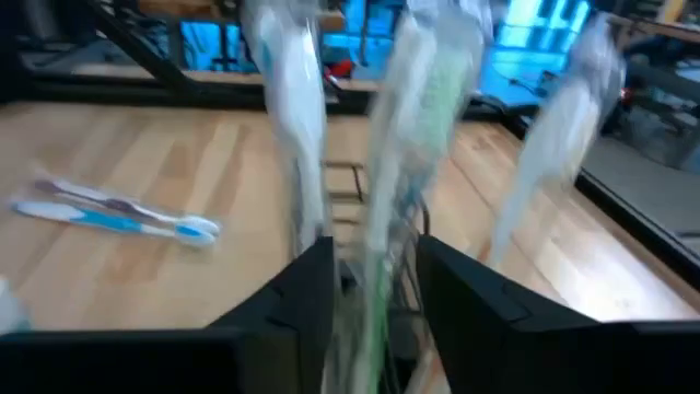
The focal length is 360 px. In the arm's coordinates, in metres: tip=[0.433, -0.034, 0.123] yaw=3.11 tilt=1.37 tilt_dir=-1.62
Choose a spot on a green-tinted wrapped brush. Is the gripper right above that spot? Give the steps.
Green-tinted wrapped brush: pixel (399, 164)
Spot straight below the gripper: (382, 255)
Error right in the image ≈ 0.004 m
Error up in the image ≈ 0.015 m
Image right, in the arm's axes = (cos(yaw), sin(yaw)) = (cos(3.11), sin(3.11)) = (-1.000, 0.032)
Image up, in the arm's axes = (-sin(yaw), cos(yaw)) = (-0.032, -1.000)
Move = error right × image right + error up × image up = 0.004 × (-1.000, 0.032) + 0.015 × (-0.032, -1.000) = (-0.004, -0.015) m
Goal = tip + move = (0.433, -0.034) + (-0.004, -0.015) = (0.429, -0.049) m
Distance to move = √((-0.004)² + (-0.015)²) = 0.016 m
Lined up (within 0.02 m)? 0.016 < 0.02, so yes
